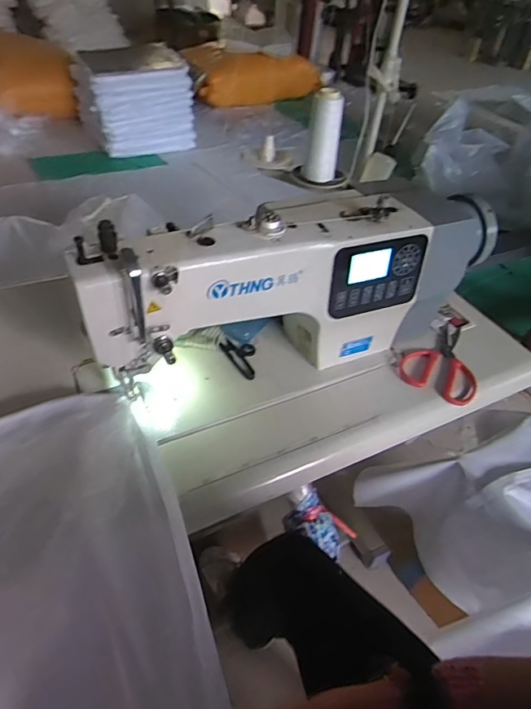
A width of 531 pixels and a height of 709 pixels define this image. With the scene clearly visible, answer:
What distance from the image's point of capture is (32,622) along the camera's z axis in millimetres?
451

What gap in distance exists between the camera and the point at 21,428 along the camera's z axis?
0.558 meters

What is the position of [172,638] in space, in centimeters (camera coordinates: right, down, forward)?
(-9.0, 27.4, 45.0)

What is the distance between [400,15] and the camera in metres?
0.795

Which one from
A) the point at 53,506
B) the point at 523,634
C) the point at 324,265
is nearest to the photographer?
the point at 53,506

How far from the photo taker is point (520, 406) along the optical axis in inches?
70.82

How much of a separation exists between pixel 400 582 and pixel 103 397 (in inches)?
40.07

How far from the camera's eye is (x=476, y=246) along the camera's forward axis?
74.3 cm

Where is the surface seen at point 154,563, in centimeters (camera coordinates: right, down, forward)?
(-11.6, 21.8, 48.5)

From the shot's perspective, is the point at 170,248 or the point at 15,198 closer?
the point at 170,248

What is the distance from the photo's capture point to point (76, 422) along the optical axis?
1.886 feet

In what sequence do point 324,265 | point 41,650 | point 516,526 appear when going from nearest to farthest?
point 41,650, point 324,265, point 516,526

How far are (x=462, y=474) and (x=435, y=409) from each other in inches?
11.51

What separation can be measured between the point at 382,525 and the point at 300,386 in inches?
28.33

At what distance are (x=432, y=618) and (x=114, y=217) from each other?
1574mm

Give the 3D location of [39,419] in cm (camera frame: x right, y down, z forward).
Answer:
(-27.6, 7.9, 56.9)

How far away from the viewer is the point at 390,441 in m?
0.659

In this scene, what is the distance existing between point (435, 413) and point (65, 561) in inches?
20.45

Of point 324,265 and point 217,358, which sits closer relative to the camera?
point 324,265

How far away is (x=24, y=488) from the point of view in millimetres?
514

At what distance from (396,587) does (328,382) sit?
81.7 cm

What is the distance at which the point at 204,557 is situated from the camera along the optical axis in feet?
3.762

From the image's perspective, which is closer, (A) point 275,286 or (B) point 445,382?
(A) point 275,286
